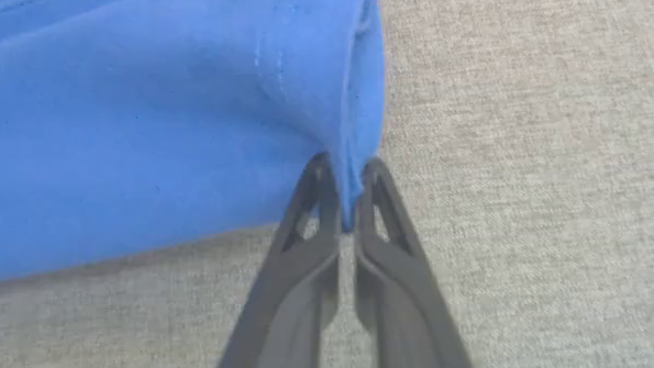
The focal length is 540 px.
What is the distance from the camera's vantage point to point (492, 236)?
0.15 metres

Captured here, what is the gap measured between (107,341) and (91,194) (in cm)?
3.9

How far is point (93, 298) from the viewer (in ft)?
0.50

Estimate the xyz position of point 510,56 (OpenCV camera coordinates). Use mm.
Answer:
(56, -39, 163)

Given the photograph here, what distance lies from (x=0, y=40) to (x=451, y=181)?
0.474 feet

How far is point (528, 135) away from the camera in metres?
0.16

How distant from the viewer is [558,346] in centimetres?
14.2

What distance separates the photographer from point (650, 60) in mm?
159

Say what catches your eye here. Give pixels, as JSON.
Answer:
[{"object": "blue hem", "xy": [357, 87]}]

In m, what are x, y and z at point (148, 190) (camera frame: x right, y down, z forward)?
(-0.048, 0.002, 0.146)

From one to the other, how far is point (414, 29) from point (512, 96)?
0.04 meters

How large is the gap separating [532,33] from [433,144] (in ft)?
0.16

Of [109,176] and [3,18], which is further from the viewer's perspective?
[3,18]

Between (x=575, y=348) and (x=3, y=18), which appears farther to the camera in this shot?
(x=3, y=18)

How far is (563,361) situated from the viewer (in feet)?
0.46

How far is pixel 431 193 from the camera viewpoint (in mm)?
153

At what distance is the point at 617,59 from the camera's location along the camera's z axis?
0.16m
